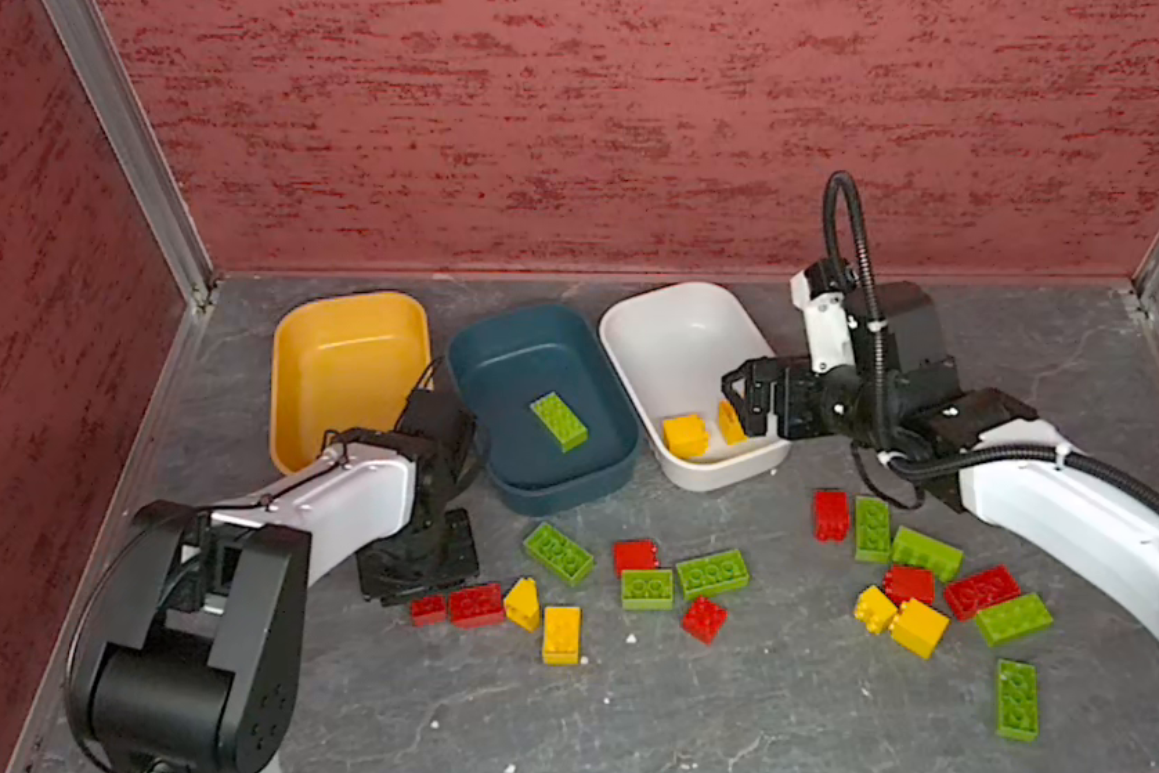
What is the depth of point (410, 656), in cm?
93.0
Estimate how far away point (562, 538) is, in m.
0.99
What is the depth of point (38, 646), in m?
0.95
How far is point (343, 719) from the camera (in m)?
0.89
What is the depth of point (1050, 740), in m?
0.89
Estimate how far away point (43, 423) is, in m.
0.96
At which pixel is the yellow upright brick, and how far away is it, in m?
(562, 627), 0.939 m
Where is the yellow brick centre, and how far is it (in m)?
(685, 436), 1.053 m
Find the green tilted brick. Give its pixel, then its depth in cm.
(546, 542), 98.8 cm
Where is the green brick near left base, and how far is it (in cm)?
(569, 433), 107.4 cm
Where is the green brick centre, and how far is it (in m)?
(725, 571), 0.965 m
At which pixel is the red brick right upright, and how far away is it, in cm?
(831, 509), 99.6 cm
